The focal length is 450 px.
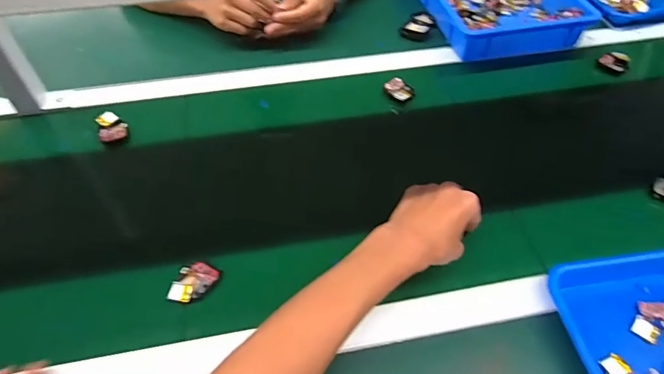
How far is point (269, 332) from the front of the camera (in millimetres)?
315

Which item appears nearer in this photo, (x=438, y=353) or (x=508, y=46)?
(x=438, y=353)

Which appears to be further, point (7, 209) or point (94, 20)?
point (7, 209)

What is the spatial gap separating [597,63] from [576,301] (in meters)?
0.489

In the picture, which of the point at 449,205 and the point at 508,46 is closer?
the point at 449,205

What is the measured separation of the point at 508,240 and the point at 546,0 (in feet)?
1.791

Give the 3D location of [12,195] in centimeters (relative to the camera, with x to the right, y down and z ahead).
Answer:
(-98.8, 2.5, 139.5)

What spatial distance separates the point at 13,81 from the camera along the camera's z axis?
637mm

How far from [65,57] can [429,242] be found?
2.624ft

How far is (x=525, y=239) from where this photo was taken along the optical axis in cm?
56.2

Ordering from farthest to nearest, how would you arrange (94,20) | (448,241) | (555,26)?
(94,20) → (555,26) → (448,241)

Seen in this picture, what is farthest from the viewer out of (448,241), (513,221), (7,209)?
(7,209)

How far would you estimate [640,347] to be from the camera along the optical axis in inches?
17.88

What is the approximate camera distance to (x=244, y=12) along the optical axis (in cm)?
73.7

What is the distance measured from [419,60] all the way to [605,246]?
40.3cm

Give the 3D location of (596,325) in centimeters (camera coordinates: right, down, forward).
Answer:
(27.0, 14.2, 45.8)

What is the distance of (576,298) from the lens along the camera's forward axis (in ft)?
1.530

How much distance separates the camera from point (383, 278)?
37.4 centimetres

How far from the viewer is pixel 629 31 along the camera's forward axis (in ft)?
2.720

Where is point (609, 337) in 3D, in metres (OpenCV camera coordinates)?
(0.281, 0.152, 0.455)

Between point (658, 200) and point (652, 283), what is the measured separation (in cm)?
14.1

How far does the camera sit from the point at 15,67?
63.8 cm

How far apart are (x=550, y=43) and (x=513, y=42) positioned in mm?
66
